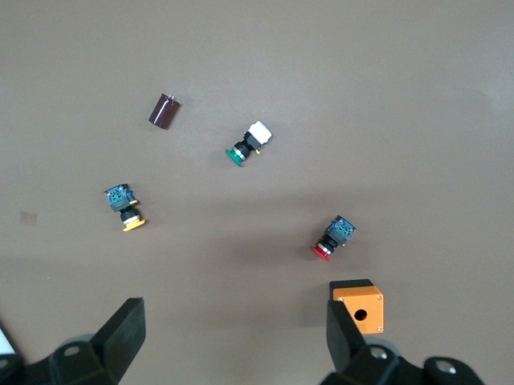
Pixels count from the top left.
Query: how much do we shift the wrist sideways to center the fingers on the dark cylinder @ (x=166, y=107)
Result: left 13.7 cm
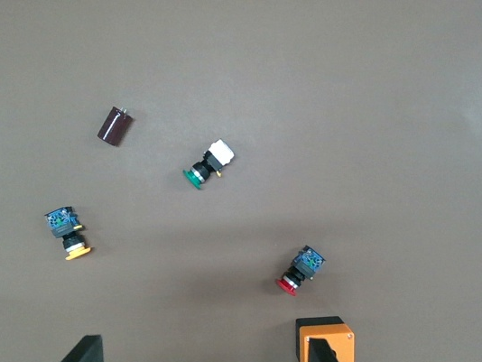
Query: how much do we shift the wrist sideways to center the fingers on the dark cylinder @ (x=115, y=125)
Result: left 15.6 cm
